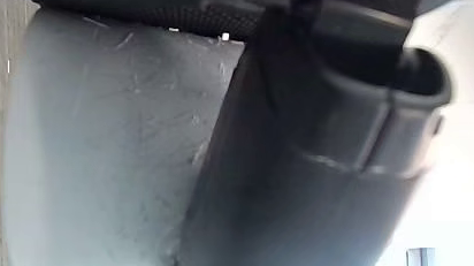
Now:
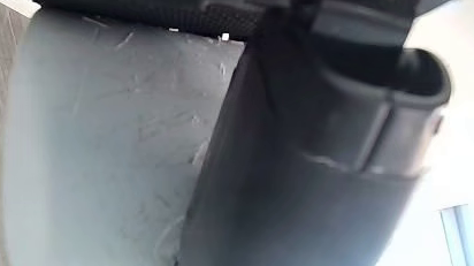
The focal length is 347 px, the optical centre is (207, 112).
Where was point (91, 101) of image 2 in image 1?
moved
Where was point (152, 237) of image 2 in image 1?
moved
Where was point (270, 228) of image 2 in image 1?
on the gripper
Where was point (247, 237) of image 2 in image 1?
on the gripper
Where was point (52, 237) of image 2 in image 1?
moved
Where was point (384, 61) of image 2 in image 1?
on the gripper
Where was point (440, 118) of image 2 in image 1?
on the gripper
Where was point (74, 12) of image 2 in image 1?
on the gripper
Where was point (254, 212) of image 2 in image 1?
on the gripper
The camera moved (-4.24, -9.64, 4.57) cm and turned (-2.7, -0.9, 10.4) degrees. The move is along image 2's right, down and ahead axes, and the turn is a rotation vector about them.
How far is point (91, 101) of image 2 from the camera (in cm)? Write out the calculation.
Same point in image 1: it moved, so can't triangulate
Depth ≈ 9.5 cm
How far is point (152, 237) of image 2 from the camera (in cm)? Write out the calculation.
Same point in image 1: it moved, so can't triangulate
Depth ≈ 9.5 cm
